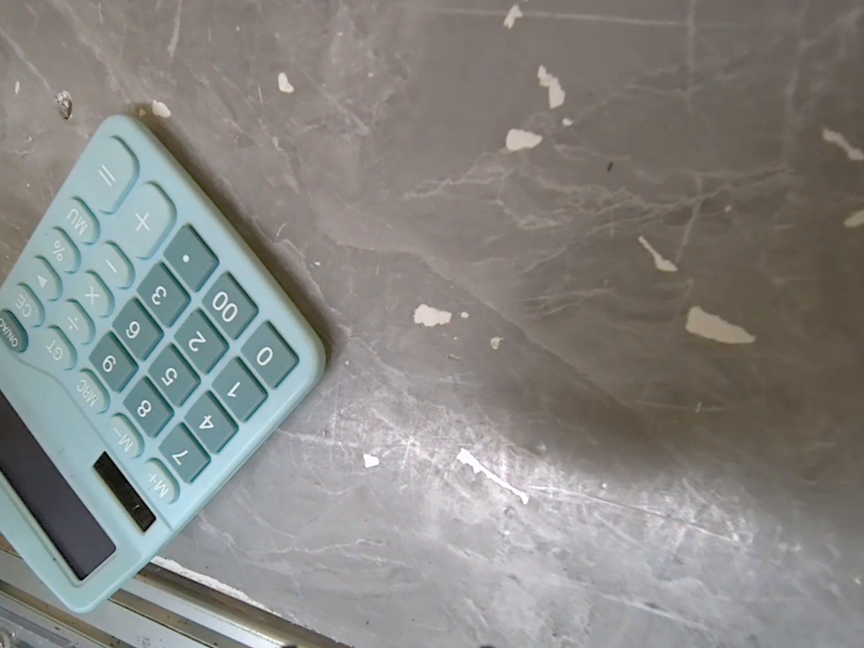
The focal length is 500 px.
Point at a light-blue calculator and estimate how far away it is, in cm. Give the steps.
Position in the image: (137, 359)
Edges: (11, 273), (222, 484)
Size in the image = √((222 - 11)² + (484 - 273)²) = 298 px
True size ≈ 12.3 cm
Distance from the camera = focal length · true size / size in the image = 500 · 12.3 / 298 = 20.6 cm
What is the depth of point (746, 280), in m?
0.133
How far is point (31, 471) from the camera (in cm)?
20.8
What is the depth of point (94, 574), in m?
0.200
